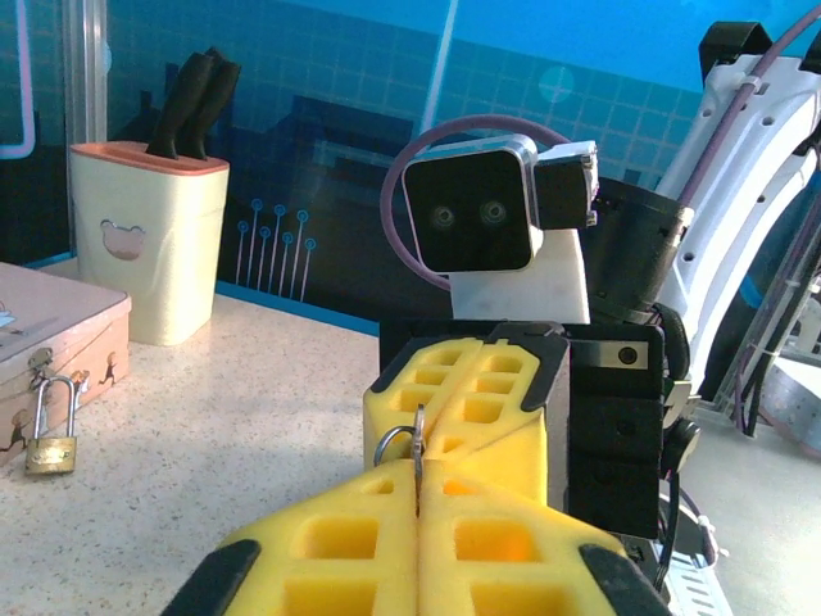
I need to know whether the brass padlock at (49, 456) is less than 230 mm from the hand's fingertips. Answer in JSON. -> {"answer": false}
